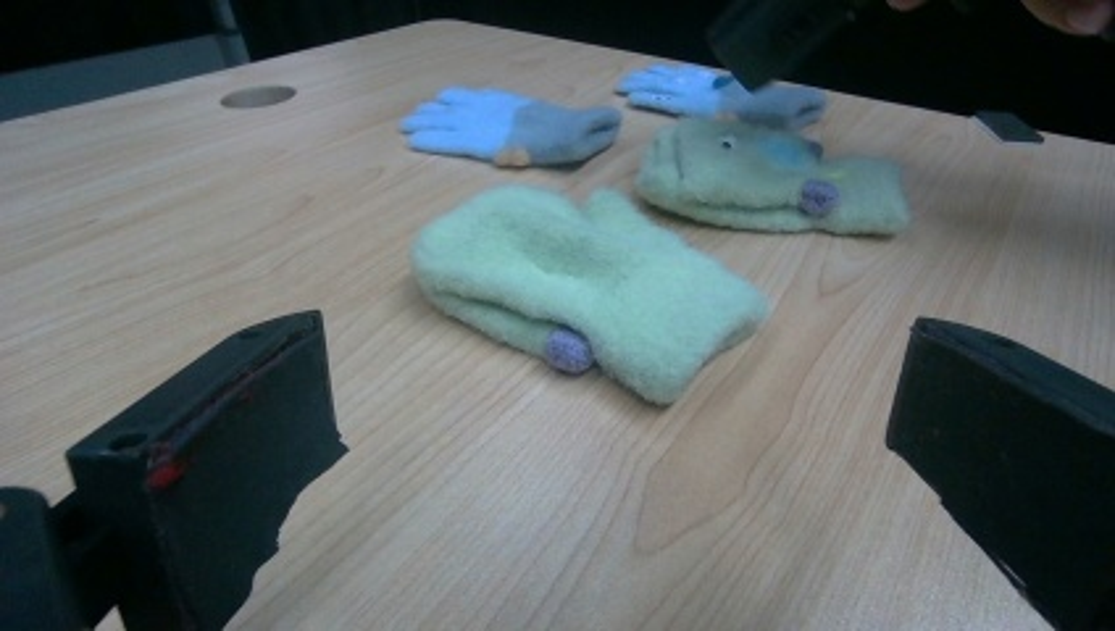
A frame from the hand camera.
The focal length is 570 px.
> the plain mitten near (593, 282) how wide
It's about 0.106 m across.
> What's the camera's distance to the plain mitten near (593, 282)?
0.188 m from the camera.
